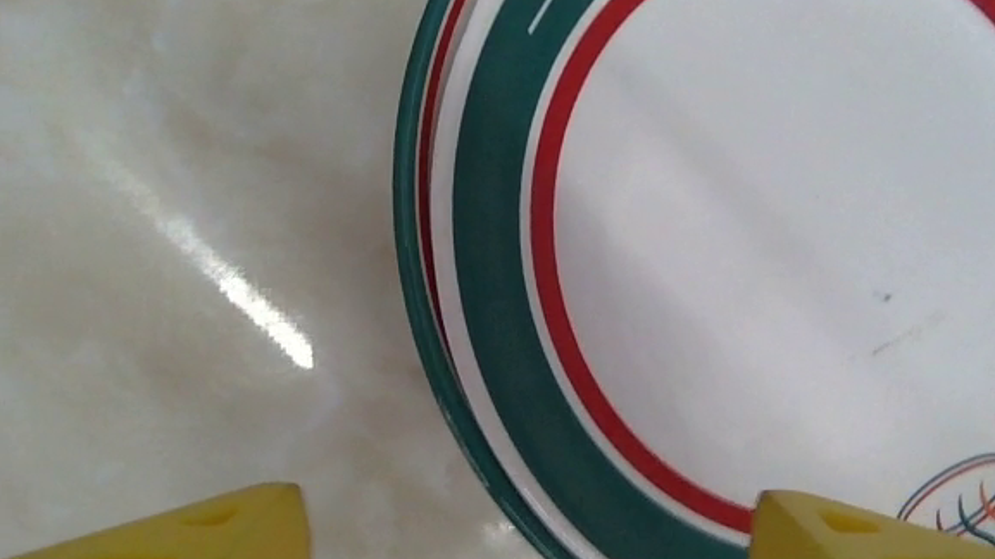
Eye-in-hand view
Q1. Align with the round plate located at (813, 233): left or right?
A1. Right.

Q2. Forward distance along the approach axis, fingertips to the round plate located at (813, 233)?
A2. 9.0 centimeters.

